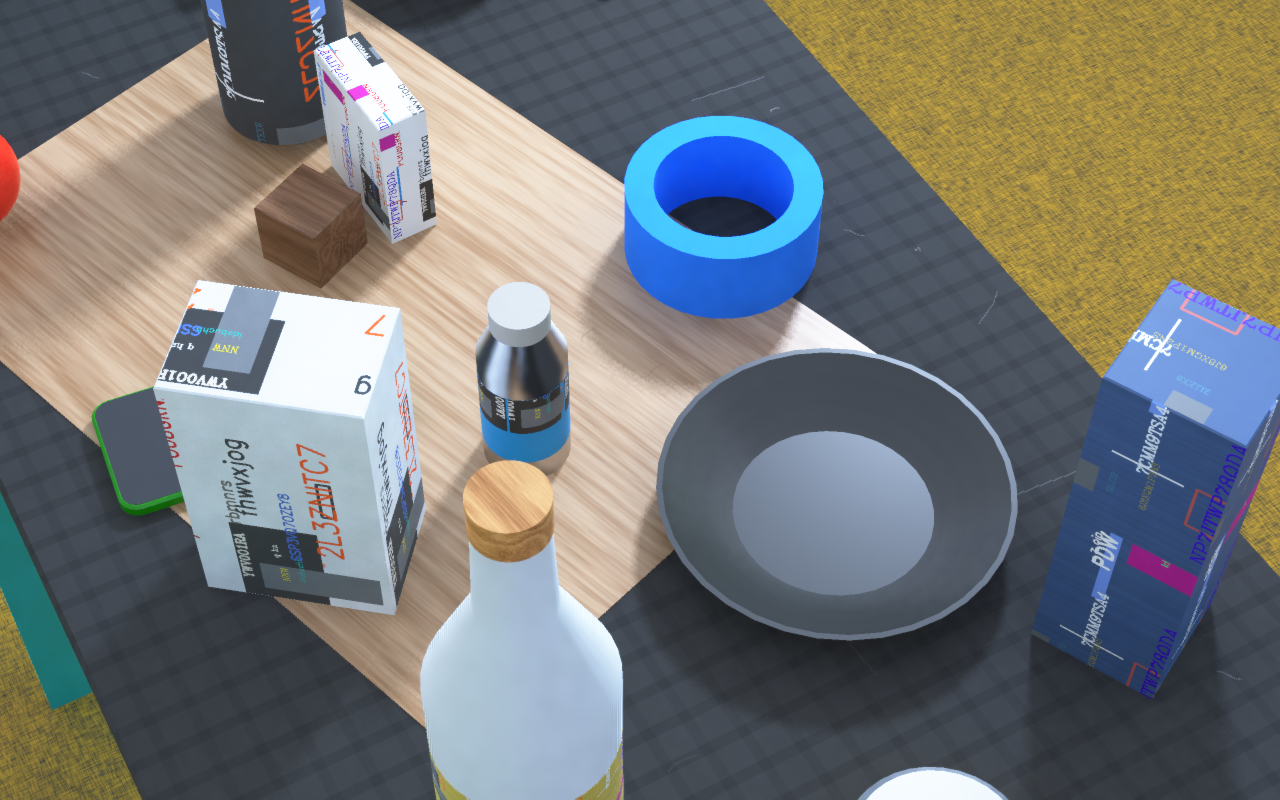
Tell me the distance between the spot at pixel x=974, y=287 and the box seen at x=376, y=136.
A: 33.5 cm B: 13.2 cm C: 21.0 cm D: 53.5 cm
A: 33.5 cm
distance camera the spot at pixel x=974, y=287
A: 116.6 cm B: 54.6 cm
A: 116.6 cm
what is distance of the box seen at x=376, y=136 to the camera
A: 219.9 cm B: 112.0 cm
B: 112.0 cm
